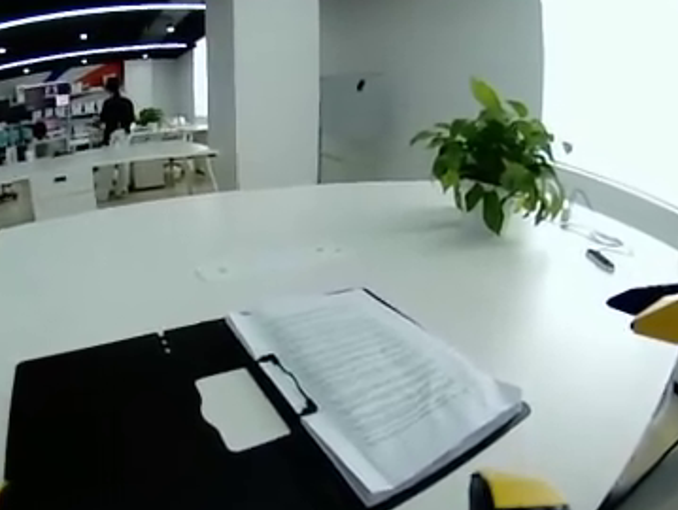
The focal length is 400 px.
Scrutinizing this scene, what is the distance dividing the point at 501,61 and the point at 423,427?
2807 mm

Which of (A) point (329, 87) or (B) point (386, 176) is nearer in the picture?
(B) point (386, 176)

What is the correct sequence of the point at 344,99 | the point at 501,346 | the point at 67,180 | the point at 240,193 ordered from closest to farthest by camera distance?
the point at 501,346
the point at 240,193
the point at 67,180
the point at 344,99

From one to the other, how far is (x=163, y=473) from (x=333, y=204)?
91.2cm

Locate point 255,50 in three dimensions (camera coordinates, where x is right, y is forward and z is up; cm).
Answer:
(-53.1, 266.4, 155.2)

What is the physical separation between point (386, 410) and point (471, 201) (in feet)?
2.292

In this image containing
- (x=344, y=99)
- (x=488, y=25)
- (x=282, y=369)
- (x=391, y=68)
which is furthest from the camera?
(x=344, y=99)

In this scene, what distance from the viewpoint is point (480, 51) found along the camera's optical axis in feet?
8.270

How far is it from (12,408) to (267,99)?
2.919 m

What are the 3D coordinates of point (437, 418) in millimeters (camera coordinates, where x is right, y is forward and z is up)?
(96, 335, -143)

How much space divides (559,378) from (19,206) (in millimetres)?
5236

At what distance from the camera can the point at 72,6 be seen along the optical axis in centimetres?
336.8

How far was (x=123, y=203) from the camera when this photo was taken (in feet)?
12.758

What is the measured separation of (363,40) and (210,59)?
1433mm

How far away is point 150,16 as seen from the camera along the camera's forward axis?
16.658 feet

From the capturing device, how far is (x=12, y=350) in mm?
357

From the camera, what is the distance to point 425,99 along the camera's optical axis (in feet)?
9.784

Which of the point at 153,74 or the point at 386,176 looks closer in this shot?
the point at 386,176

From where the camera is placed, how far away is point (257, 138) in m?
2.913

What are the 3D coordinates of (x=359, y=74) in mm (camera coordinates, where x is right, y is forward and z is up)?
(269, 3471, 1681)

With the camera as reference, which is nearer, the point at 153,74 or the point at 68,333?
the point at 68,333

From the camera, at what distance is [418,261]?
741 mm

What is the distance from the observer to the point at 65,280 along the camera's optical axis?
54.8cm
